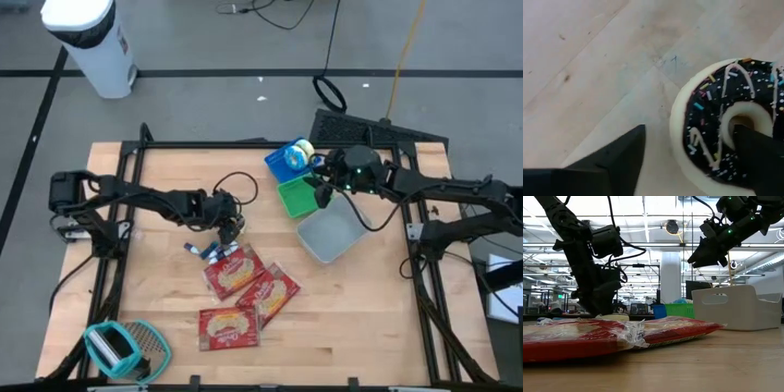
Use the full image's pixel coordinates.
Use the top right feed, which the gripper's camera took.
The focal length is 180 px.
1. Is the chocolate-iced donut at (770, 103) positioned less than 1 inch from the arm's fingertips?
no
